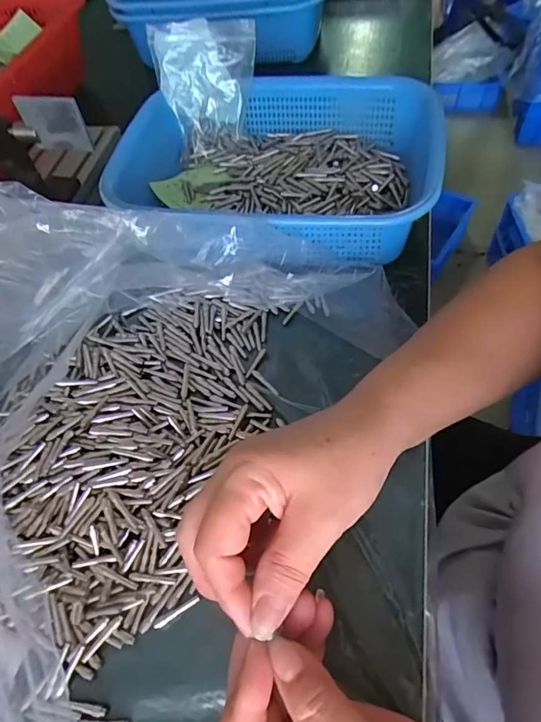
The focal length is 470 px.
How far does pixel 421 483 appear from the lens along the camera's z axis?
30.5 centimetres

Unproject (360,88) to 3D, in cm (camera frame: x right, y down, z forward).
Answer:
(9.0, -27.1, 46.6)

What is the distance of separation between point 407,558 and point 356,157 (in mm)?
372

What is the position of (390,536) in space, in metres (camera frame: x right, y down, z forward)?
(0.075, 0.110, 0.295)

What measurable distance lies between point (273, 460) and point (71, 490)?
0.16m

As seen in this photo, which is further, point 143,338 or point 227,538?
point 143,338

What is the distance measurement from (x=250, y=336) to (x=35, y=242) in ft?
0.56

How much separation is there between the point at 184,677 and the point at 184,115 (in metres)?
0.48

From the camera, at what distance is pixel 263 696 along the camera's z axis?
20.4cm

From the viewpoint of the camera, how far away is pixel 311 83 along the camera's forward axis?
477 millimetres

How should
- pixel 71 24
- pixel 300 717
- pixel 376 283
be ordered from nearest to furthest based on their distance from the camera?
pixel 300 717 → pixel 376 283 → pixel 71 24

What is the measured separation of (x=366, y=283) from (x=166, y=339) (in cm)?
17.2

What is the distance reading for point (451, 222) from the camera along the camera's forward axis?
1.43 metres

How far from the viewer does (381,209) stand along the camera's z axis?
0.43 meters

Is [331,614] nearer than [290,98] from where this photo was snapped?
Yes

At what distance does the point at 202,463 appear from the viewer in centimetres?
32.4

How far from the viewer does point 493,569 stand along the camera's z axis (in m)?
0.36

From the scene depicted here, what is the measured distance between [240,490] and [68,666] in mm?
164

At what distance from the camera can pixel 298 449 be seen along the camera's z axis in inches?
8.77

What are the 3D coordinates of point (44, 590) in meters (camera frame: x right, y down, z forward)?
(-0.138, 0.140, 0.287)

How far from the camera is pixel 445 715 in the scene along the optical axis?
360 mm

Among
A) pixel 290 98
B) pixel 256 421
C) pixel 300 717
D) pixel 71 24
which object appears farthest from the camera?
pixel 71 24

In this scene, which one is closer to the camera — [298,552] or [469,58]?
[298,552]
